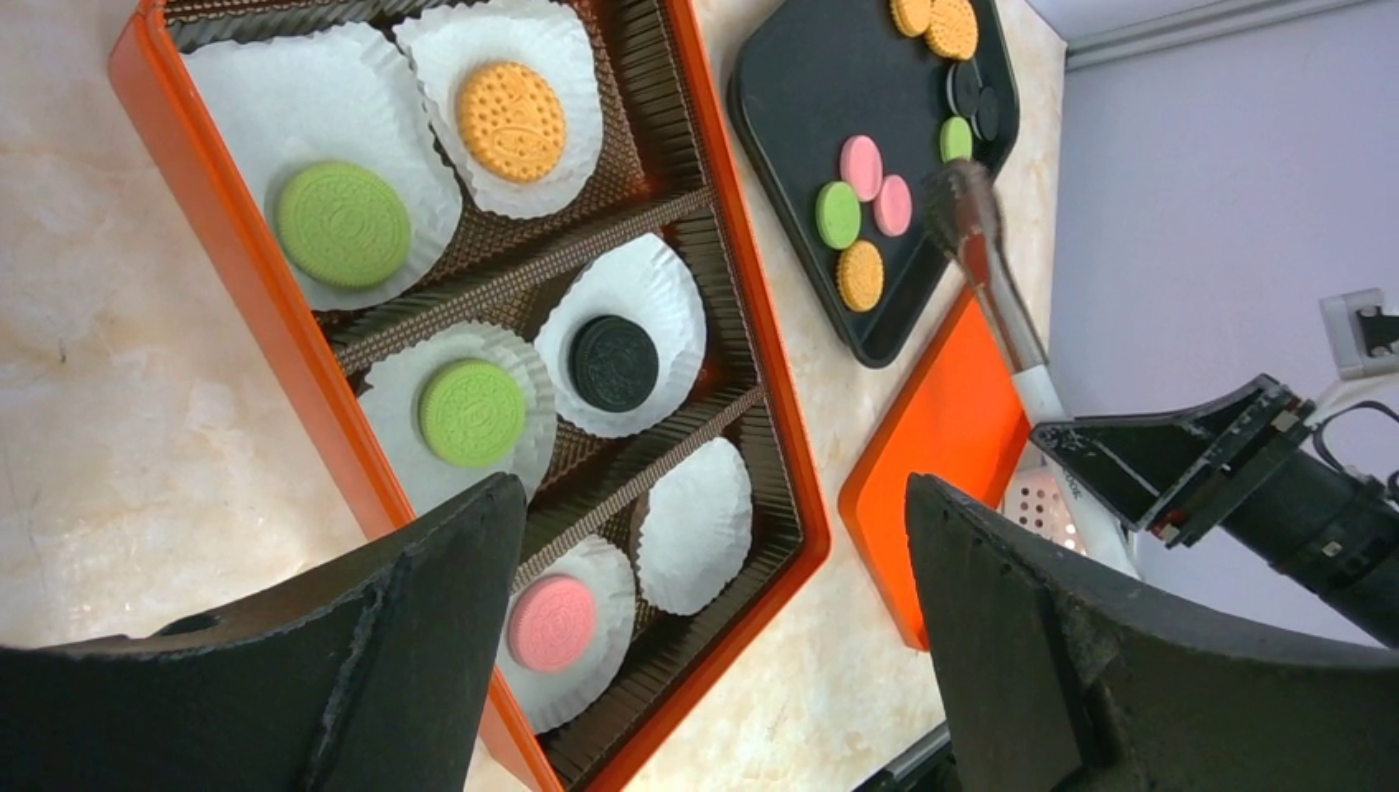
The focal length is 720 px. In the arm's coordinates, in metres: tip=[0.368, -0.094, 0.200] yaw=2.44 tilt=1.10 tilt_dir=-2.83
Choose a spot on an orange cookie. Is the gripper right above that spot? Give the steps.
Orange cookie: pixel (512, 124)
Going straight down, the gripper lands at: (380, 440)
Gap right in the picture ≈ 0.048 m
Gap up in the picture ≈ 0.129 m
Picture right, in the arm's axes = (cos(yaw), sin(yaw)) = (cos(2.44), sin(2.44)) = (-0.764, 0.645)
Picture up, in the arm's axes = (-sin(yaw), cos(yaw)) = (-0.645, -0.764)
Move = gap right * picture right + gap up * picture up = 0.048 * (-0.764, 0.645) + 0.129 * (-0.645, -0.764) = (-0.120, -0.068) m
Target = tip + move = (0.368, -0.094) + (-0.120, -0.068) = (0.248, -0.162) m
Length of the move = sqrt((-0.120)^2 + (-0.068)^2) = 0.138 m
Lined up (within 0.02 m)? 0.138 >= 0.02, so no
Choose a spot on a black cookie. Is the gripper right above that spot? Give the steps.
Black cookie: pixel (614, 363)
Going straight down, the gripper lands at: (380, 440)
Gap right in the picture ≈ 0.106 m
Gap up in the picture ≈ 0.032 m
Picture right, in the arm's axes = (cos(yaw), sin(yaw)) = (cos(2.44), sin(2.44)) = (-0.764, 0.645)
Picture up, in the arm's axes = (-sin(yaw), cos(yaw)) = (-0.645, -0.764)
Move = gap right * picture right + gap up * picture up = 0.106 * (-0.764, 0.645) + 0.032 * (-0.645, -0.764) = (-0.102, 0.044) m
Target = tip + move = (0.368, -0.094) + (-0.102, 0.044) = (0.266, -0.050) m
Length of the move = sqrt((-0.102)^2 + 0.044^2) = 0.111 m
Lined up (within 0.02 m)? 0.111 >= 0.02, so no
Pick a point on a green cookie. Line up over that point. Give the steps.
Green cookie: pixel (342, 215)
Going straight down, the gripper lands at: (380, 440)
Gap right in the picture ≈ -0.017 m
Gap up in the picture ≈ 0.082 m
Picture right, in the arm's axes = (cos(yaw), sin(yaw)) = (cos(2.44), sin(2.44)) = (-0.764, 0.645)
Picture up, in the arm's axes = (-sin(yaw), cos(yaw)) = (-0.645, -0.764)
Move = gap right * picture right + gap up * picture up = -0.017 * (-0.764, 0.645) + 0.082 * (-0.645, -0.764) = (-0.040, -0.074) m
Target = tip + move = (0.368, -0.094) + (-0.040, -0.074) = (0.328, -0.168) m
Length of the move = sqrt((-0.040)^2 + (-0.074)^2) = 0.084 m
Lined up already (within 0.02 m)? 0.084 >= 0.02, so no
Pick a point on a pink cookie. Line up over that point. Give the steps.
Pink cookie: pixel (862, 164)
Going straight down, the gripper lands at: (380, 440)
Gap right in the picture ≈ 0.326 m
Gap up in the picture ≈ 0.177 m
Picture right, in the arm's axes = (cos(yaw), sin(yaw)) = (cos(2.44), sin(2.44)) = (-0.764, 0.645)
Picture up, in the arm's axes = (-sin(yaw), cos(yaw)) = (-0.645, -0.764)
Move = gap right * picture right + gap up * picture up = 0.326 * (-0.764, 0.645) + 0.177 * (-0.645, -0.764) = (-0.363, 0.075) m
Target = tip + move = (0.368, -0.094) + (-0.363, 0.075) = (0.005, -0.019) m
Length of the move = sqrt((-0.363)^2 + 0.075^2) = 0.371 m
Lined up already (within 0.02 m)? 0.371 >= 0.02, so no
